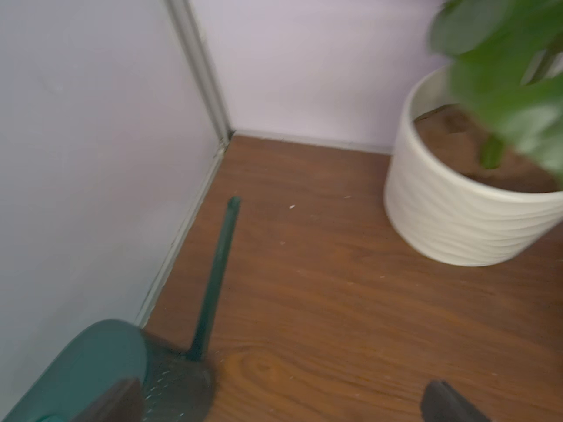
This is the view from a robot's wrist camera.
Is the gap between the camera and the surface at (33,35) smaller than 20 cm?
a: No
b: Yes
a

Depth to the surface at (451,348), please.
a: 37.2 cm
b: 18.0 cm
a

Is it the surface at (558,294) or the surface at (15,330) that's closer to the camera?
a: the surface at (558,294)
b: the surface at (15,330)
b

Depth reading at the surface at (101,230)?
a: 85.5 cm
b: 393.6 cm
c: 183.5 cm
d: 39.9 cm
d

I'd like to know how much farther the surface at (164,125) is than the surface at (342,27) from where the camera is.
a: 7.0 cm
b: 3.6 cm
a

